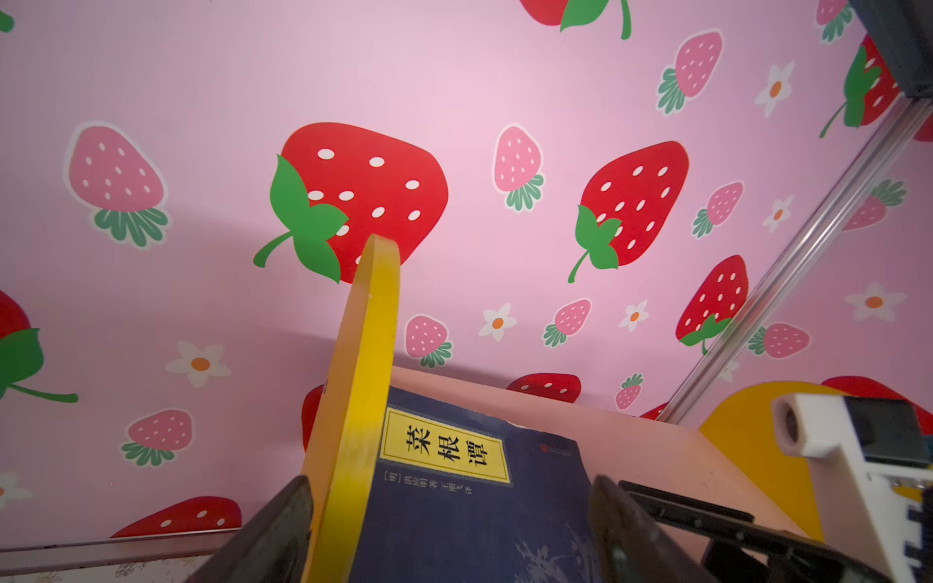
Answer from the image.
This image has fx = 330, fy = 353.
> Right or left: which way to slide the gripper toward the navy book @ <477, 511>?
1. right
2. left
1
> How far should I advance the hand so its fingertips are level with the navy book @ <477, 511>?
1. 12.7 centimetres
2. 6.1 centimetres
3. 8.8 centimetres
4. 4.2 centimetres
2
